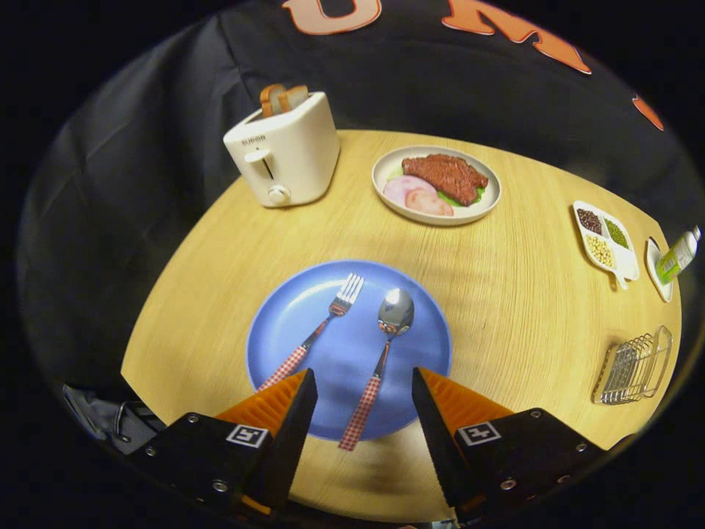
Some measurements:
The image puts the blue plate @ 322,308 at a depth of 25.0 cm.
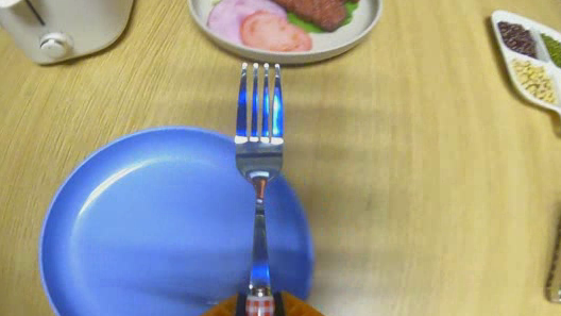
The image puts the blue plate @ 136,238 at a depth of 23.4 cm.
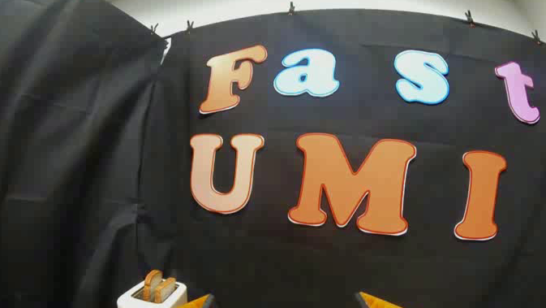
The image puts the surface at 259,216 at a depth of 84.1 cm.
